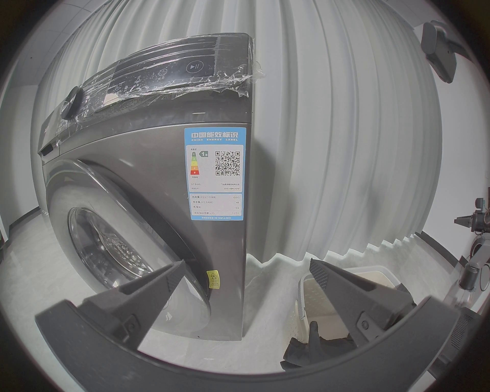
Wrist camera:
<question>Could a parallel gripper set to 13cm close around the blue label at [215, 174]?</question>
<answer>Yes.</answer>
<question>Estimate the distance between the camera and the blue label at [215, 174].</question>
<answer>14cm.</answer>
